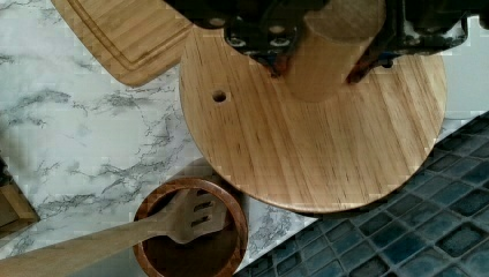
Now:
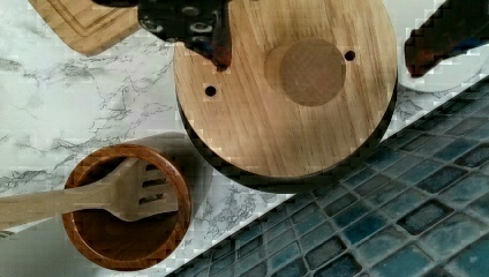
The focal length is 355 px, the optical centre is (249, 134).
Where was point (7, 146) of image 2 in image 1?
[58, 172]
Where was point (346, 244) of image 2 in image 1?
[388, 264]
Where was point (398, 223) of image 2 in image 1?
[437, 245]
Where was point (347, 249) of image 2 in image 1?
[391, 269]
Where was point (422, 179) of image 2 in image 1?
[454, 201]
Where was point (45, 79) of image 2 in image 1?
[93, 109]
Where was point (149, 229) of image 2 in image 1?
[200, 250]
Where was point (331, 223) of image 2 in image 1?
[370, 242]
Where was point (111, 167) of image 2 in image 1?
[171, 197]
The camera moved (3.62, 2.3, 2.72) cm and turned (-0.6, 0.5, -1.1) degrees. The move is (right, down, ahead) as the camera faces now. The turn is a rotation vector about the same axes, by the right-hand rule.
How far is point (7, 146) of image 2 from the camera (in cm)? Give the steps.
Same point in image 1: (58, 172)
Lens distortion: small
Without the rotation = (58, 172) rotated by (0.6, -0.5, 1.1) degrees = (54, 165)
Disparity in x = 54 - 7 = 47 px
Pixels from centre = 54 - 249 = -195 px
Depth = (focal length * move right - pixels from centre * move ahead) / disparity = (355 * 3.62 - (-195) * 2.72) / 47 = (1285.1 - (-530.4)) / 47 = 1815.5 / 47 = 38.6 cm
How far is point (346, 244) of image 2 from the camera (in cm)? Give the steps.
Same point in image 1: (388, 264)
Lens distortion: small
Without the rotation = (388, 264) rotated by (0.6, -0.5, 1.1) degrees = (381, 262)
Disparity in x = 381 - 346 = 35 px
Pixels from centre = 381 - 249 = 132 px
Depth = (focal length * move right - pixels from centre * move ahead) / disparity = (355 * 3.62 - 132 * 2.72) / 35 = (1285.1 - 359.04) / 35 = 926.06 / 35 = 26.5 cm
